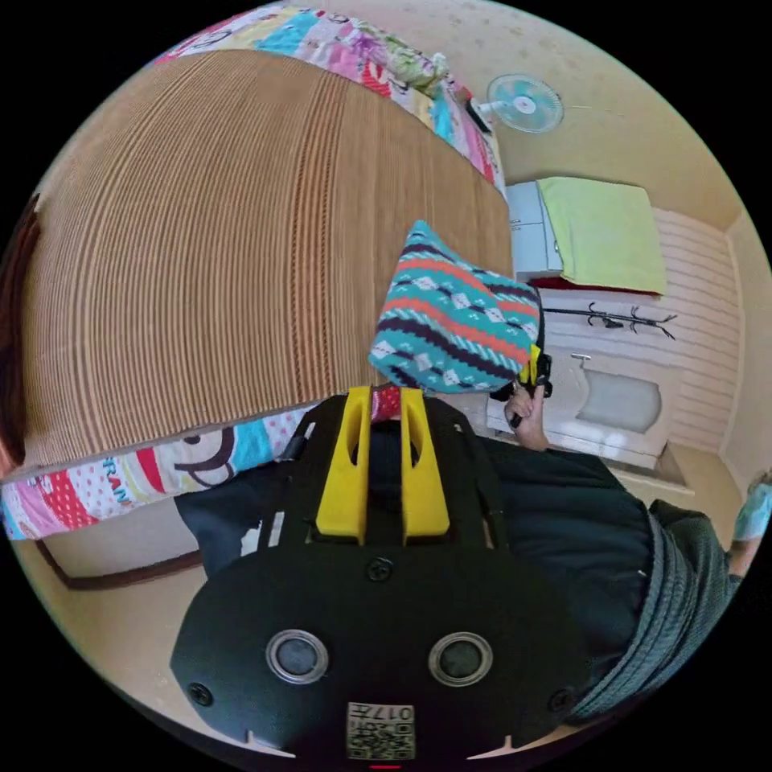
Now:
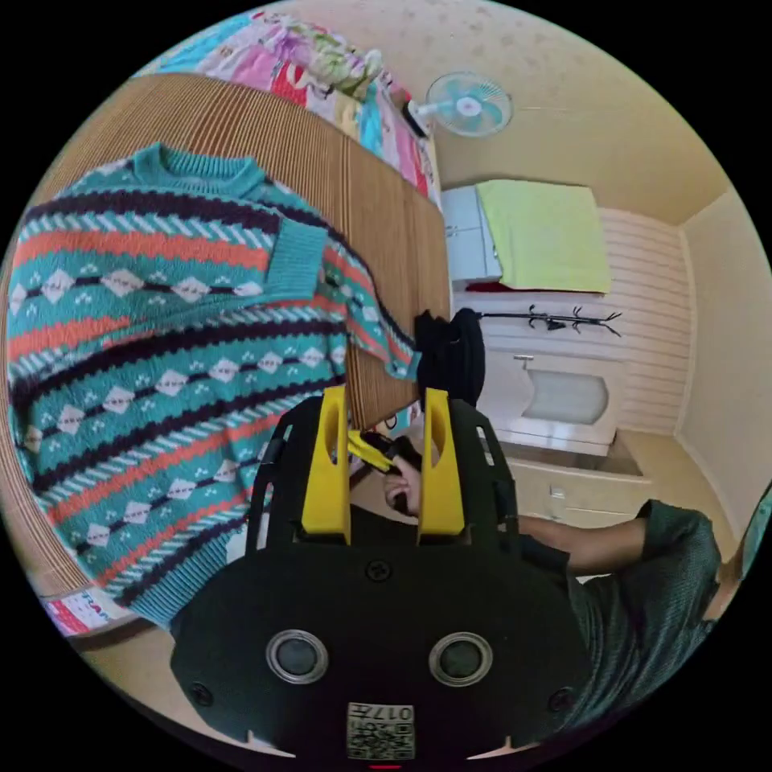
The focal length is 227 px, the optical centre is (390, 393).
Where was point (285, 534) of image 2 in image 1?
on the gripper
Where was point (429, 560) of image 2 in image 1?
on the gripper
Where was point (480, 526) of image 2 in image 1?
on the gripper
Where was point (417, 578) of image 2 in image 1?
on the gripper
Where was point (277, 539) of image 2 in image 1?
on the gripper
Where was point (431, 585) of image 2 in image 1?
on the gripper
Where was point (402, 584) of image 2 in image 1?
on the gripper
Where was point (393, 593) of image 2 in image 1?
on the gripper
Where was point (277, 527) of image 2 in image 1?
on the gripper
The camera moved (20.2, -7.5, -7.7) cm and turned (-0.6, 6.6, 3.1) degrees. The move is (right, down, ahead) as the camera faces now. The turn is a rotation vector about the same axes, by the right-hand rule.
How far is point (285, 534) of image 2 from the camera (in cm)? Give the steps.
Same point in image 1: it moves with the camera, so can't triangulate
Depth ≈ 5.7 cm
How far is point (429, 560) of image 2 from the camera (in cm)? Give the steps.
Same point in image 1: it moves with the camera, so can't triangulate
Depth ≈ 4.7 cm
